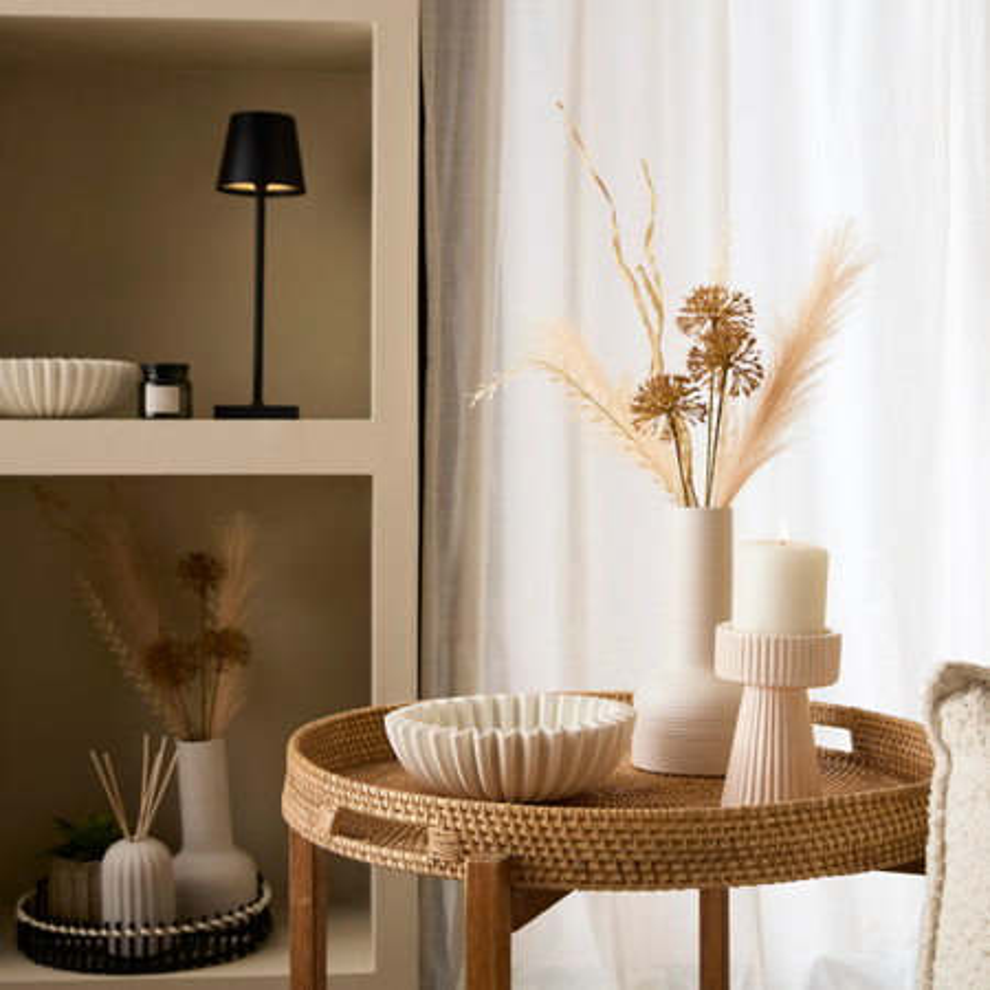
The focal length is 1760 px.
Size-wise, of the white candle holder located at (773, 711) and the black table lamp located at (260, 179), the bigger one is the black table lamp.
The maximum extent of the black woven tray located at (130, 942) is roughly 0.32 meters.
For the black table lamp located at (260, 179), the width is 0.11 meters.
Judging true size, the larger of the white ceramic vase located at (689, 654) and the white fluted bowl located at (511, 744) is the white ceramic vase.
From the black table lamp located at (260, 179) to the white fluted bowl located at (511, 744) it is 0.99 meters.
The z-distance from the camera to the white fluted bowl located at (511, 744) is 1.57 meters.
